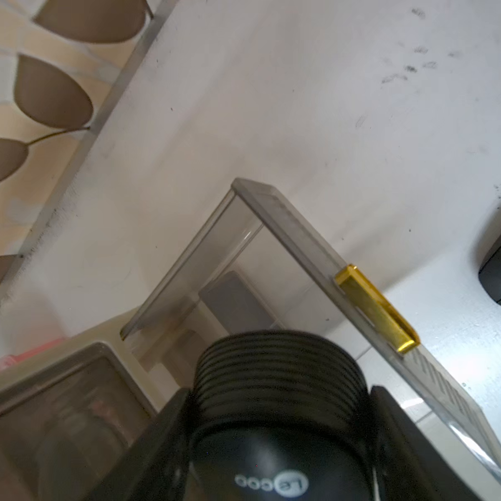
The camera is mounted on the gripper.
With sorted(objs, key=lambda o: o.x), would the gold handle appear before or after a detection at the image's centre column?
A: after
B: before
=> A: after
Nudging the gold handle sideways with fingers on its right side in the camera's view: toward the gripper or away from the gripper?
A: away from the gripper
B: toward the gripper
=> B: toward the gripper
